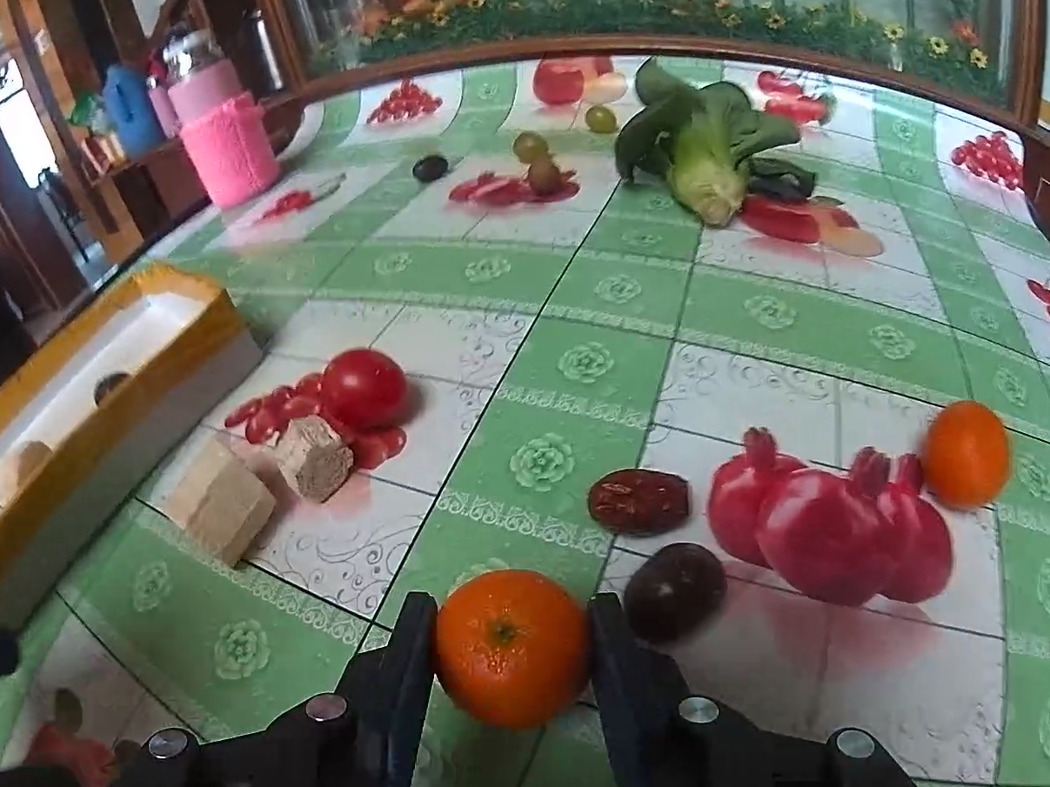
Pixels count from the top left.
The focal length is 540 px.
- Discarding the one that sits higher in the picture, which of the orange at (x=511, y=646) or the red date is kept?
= the orange
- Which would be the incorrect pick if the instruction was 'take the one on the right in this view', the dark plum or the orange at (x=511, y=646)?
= the orange
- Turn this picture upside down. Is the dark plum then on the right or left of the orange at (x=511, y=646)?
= left
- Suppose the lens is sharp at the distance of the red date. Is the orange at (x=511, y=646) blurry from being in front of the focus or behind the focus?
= in front of the focus
